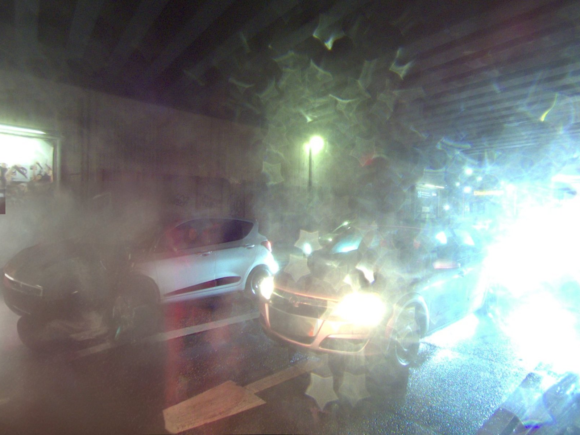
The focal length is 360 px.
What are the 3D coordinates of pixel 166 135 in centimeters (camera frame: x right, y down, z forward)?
(-407, -261, 1162)

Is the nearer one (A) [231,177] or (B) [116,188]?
(B) [116,188]

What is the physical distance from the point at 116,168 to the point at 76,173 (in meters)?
1.11

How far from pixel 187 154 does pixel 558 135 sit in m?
17.4

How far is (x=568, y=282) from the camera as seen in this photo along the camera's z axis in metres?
8.54

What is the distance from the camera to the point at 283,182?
1551 centimetres

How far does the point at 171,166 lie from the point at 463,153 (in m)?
19.1

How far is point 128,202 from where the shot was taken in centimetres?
1074

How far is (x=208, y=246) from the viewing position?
567 cm

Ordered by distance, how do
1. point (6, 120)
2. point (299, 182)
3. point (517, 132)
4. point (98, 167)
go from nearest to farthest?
point (6, 120) → point (98, 167) → point (299, 182) → point (517, 132)

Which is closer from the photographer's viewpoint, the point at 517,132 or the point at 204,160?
the point at 204,160

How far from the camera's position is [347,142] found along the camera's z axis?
2008 centimetres

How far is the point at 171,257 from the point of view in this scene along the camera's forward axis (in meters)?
5.18

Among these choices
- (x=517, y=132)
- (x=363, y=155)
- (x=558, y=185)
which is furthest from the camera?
(x=558, y=185)

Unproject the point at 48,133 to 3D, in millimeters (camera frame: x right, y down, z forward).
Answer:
(-6383, -2129, 9090)

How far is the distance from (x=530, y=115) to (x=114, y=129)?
15537mm

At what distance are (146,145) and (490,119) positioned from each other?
44.1ft

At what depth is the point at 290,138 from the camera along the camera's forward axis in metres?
15.7

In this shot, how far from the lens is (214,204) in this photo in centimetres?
1308

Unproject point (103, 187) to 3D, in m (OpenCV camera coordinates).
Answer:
(-5.46, -0.84, 10.20)

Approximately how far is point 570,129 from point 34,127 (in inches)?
807

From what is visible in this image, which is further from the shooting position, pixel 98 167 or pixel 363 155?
pixel 363 155

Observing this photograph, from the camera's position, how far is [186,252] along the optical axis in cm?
539
